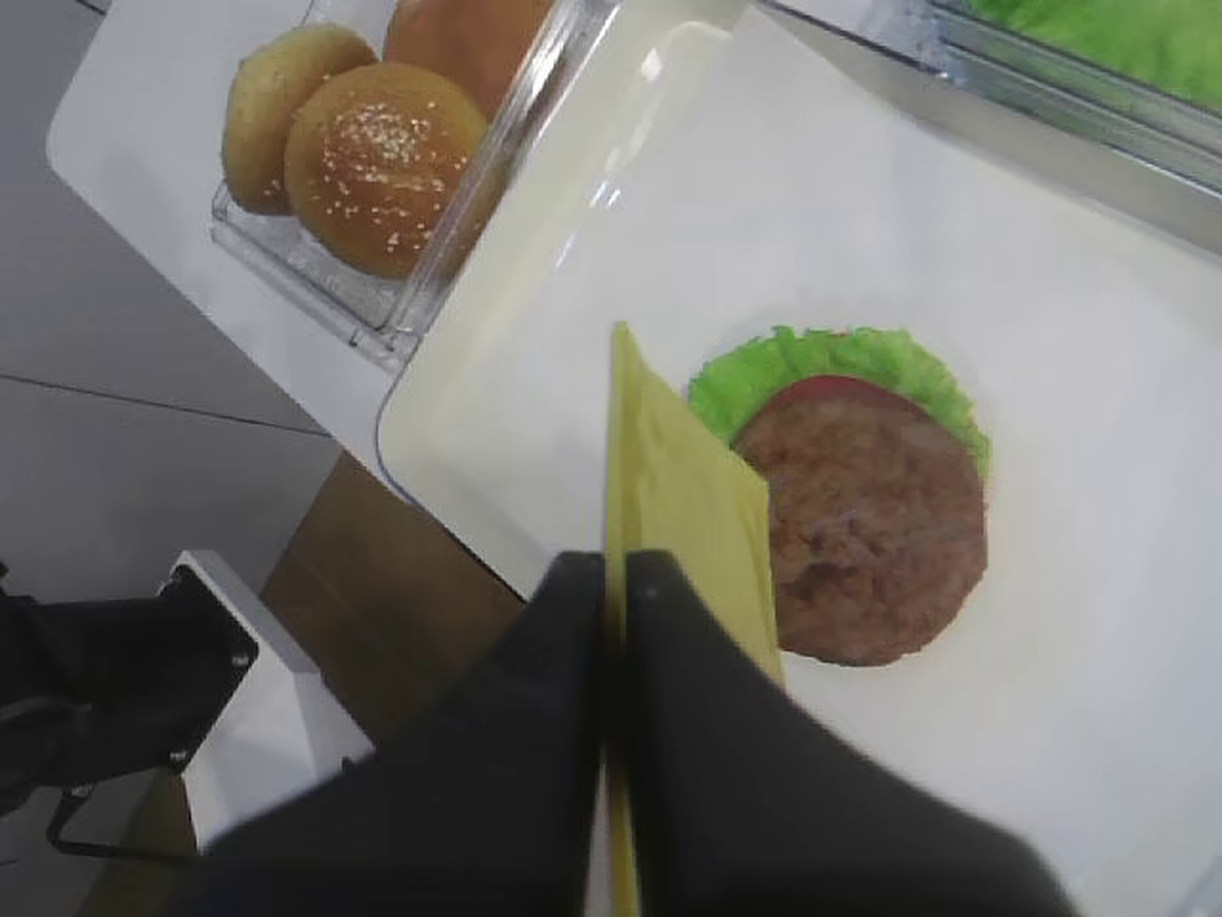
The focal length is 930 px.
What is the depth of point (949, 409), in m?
0.32
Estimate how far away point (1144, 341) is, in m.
0.31
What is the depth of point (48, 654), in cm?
44.1
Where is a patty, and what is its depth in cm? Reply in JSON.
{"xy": [881, 554], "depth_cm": 30.2}
